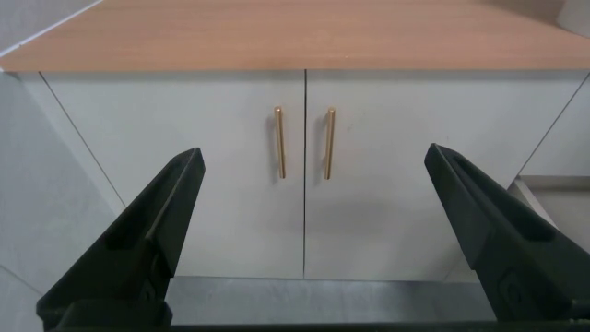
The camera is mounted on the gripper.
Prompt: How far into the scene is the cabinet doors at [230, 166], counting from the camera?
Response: approx. 51.4cm

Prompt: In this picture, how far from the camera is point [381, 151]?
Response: approx. 48.7cm

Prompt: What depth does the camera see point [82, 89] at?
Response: approx. 42.0cm

